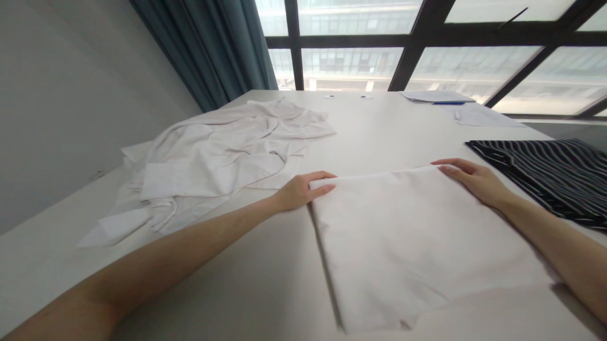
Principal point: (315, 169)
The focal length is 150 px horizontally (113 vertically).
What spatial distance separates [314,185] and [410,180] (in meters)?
0.191

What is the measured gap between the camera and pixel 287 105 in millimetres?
538

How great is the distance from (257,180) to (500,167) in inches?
22.52

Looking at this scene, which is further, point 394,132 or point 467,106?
point 467,106

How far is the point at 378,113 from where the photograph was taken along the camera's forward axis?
624 mm

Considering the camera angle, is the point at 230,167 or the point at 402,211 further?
the point at 230,167

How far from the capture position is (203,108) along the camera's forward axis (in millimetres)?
1220

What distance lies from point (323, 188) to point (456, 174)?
0.825 ft

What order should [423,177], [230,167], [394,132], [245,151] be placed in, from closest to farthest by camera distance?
[423,177], [230,167], [245,151], [394,132]

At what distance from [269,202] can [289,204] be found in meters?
0.033

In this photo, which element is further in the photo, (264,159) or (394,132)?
(394,132)

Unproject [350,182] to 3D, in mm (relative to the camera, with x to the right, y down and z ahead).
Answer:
(68, 32, 285)

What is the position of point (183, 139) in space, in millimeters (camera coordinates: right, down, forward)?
(-305, -96, 343)

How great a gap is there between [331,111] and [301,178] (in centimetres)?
51.9

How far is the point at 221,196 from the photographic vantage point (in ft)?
0.984

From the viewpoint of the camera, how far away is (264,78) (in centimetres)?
103.8

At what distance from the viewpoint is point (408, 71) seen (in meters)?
1.069

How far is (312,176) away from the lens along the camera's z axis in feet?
0.880

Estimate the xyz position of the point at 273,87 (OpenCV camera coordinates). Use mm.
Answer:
(-319, -832, 1119)

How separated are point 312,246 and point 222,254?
137 mm

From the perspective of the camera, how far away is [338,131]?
1.676ft

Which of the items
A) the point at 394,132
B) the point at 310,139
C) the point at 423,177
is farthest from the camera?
the point at 394,132

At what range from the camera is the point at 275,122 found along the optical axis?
0.489 meters
